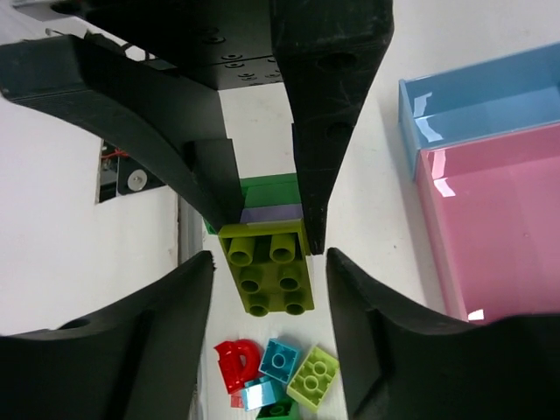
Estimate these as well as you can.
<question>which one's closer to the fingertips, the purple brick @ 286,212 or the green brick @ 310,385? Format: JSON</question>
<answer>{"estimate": "purple brick"}</answer>
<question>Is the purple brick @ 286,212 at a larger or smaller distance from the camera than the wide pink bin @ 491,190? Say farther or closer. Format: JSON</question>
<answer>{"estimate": "closer"}</answer>
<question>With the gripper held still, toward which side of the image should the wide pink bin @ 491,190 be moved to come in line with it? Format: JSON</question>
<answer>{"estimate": "left"}</answer>
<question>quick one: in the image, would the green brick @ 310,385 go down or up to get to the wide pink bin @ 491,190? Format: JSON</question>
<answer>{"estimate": "up"}</answer>
